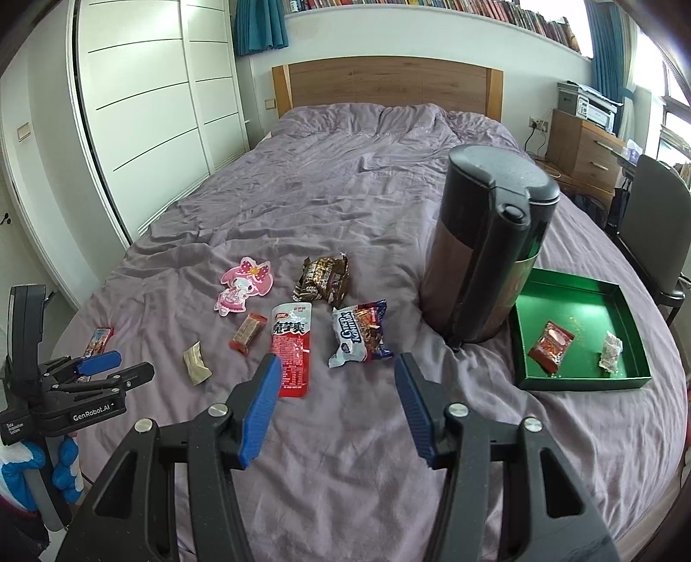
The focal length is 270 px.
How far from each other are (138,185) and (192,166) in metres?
0.39

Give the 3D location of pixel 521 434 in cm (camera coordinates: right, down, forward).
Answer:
(5.8, 4.6, 6.0)

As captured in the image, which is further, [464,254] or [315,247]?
[315,247]

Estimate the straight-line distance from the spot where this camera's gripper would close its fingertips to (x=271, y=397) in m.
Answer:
0.04

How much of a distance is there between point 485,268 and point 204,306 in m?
0.41

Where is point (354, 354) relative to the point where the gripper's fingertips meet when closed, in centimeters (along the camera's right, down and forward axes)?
(2.0, 4.3, 18.9)

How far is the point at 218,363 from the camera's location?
33.8cm

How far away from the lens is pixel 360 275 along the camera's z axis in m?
0.42

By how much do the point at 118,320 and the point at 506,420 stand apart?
2.238 ft

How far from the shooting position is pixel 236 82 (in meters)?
1.37

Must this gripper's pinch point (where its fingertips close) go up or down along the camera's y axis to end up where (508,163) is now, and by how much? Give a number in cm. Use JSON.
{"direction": "up", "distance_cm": 16.8}

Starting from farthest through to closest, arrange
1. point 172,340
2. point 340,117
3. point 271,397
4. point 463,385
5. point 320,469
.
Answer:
1. point 340,117
2. point 172,340
3. point 463,385
4. point 320,469
5. point 271,397

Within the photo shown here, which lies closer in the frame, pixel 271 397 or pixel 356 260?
pixel 271 397

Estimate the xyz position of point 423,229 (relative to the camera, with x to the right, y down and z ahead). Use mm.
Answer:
(161, -113, 477)

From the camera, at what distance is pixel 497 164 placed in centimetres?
20.9

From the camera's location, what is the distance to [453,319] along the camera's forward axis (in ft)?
1.04

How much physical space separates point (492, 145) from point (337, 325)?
1215 mm

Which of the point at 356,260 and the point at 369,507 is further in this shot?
the point at 356,260

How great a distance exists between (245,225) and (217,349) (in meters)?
0.30

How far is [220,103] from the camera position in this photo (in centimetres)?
129.2

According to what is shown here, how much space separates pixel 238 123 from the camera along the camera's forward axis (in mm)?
1558

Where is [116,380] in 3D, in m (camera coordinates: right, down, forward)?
(-0.178, 0.073, 0.150)

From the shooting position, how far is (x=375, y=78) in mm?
1307

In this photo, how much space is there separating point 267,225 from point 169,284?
24.4 cm

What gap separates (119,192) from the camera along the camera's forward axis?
77.3 cm

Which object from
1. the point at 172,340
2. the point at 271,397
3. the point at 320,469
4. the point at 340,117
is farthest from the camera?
the point at 340,117

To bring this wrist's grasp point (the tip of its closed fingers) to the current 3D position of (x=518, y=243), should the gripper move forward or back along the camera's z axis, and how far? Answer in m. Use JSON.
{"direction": "forward", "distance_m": 0.029}
